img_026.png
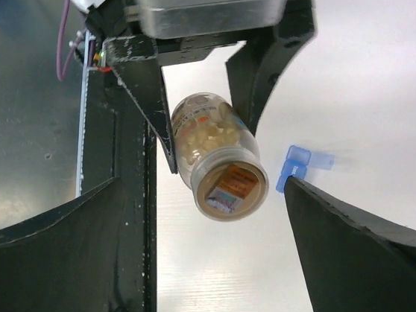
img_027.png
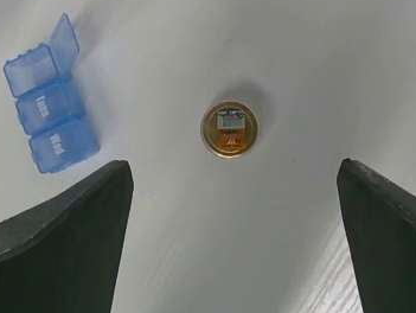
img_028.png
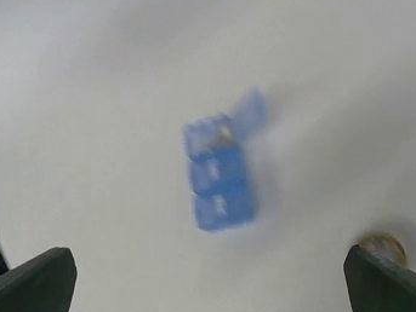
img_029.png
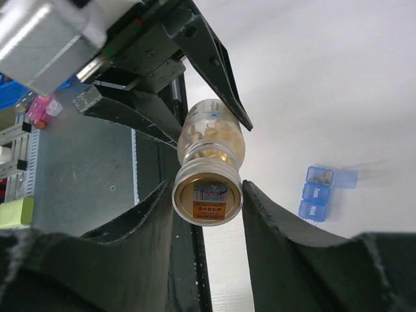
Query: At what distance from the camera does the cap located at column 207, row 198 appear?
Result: 13.7 cm
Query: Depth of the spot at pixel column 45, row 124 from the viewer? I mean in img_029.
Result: 74.2 cm
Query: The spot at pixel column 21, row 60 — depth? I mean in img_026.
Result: 60.8 cm
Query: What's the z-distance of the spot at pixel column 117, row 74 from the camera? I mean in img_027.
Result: 33.5 cm
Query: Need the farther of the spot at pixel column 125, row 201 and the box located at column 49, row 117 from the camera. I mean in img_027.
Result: The box located at column 49, row 117
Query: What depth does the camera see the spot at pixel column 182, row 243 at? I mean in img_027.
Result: 32.5 cm
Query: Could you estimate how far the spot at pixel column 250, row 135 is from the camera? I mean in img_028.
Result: 37.9 cm
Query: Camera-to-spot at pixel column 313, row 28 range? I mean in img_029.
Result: 50.6 cm
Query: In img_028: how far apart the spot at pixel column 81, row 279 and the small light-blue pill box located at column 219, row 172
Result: 15.7 cm
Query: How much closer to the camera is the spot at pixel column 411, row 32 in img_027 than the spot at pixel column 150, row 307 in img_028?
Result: 8.2 cm
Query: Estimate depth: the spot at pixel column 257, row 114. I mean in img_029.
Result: 50.0 cm
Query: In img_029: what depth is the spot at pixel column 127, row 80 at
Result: 18.8 cm
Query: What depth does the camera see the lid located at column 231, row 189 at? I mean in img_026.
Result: 15.1 cm
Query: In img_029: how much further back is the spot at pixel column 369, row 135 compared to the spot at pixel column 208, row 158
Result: 27.1 cm
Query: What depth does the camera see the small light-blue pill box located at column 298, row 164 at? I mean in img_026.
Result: 50.6 cm
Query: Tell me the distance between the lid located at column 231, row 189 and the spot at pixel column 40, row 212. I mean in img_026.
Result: 50.9 cm
